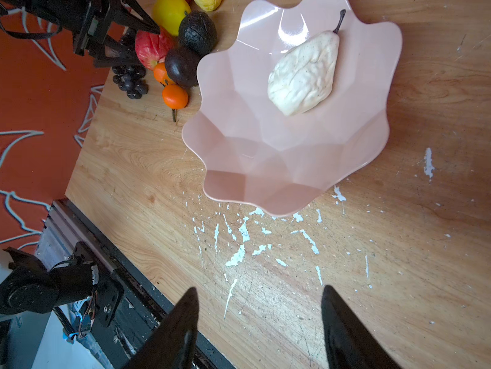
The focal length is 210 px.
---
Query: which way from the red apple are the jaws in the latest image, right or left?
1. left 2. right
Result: 2
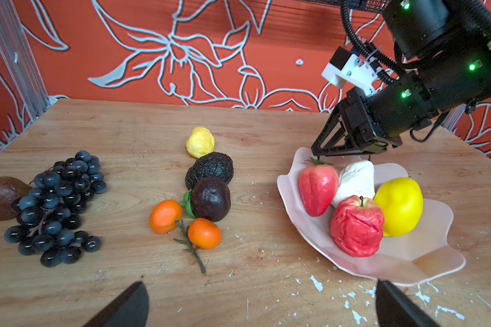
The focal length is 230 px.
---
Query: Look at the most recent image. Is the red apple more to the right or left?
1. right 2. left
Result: 1
